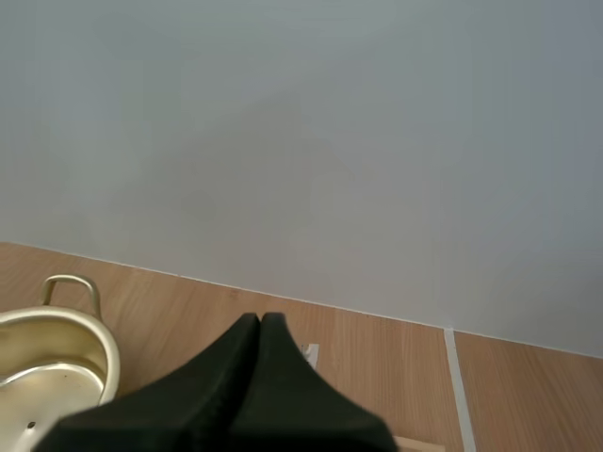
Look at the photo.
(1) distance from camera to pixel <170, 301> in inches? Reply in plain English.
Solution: I'd say 17.5 inches.
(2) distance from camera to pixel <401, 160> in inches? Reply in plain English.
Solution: I'd say 12.3 inches.
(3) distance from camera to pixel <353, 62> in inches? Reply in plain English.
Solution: I'd say 10.4 inches.
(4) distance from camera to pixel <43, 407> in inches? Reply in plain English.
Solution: I'd say 13.1 inches.
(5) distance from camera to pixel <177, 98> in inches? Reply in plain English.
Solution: I'd say 12.1 inches.
